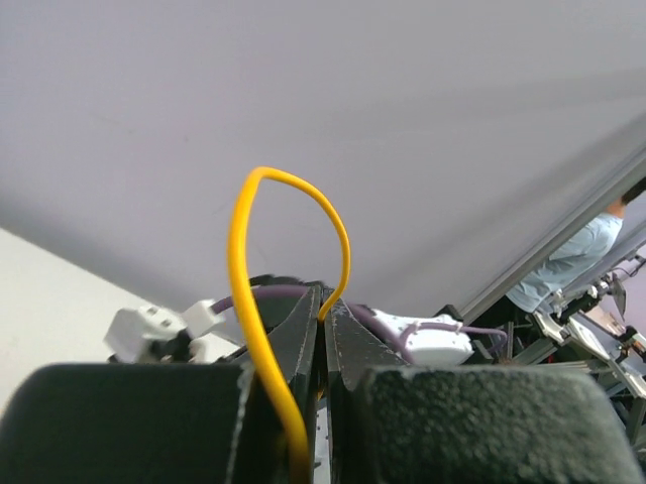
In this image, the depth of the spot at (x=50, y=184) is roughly 74.0 cm.
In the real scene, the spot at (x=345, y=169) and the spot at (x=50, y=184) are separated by 55.6 cm, point to point.
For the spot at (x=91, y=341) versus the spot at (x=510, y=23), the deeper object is the spot at (x=91, y=341).
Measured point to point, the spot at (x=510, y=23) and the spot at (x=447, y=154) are 20.9 cm apart.
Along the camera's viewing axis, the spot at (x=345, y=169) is 70.4 cm out.
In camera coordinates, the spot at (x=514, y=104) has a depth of 63.7 cm.
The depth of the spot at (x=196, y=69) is 62.8 cm.
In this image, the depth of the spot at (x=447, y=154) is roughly 68.4 cm.
